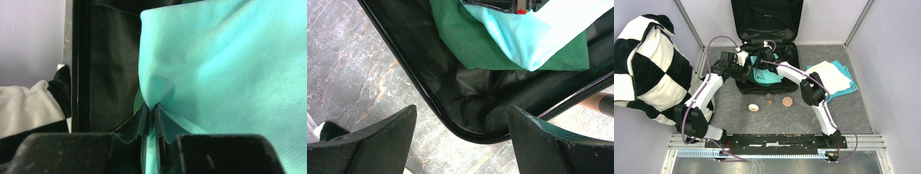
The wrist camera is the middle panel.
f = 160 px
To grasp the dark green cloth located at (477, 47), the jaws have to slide right.
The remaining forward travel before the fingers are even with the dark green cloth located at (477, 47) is 10.5 cm.
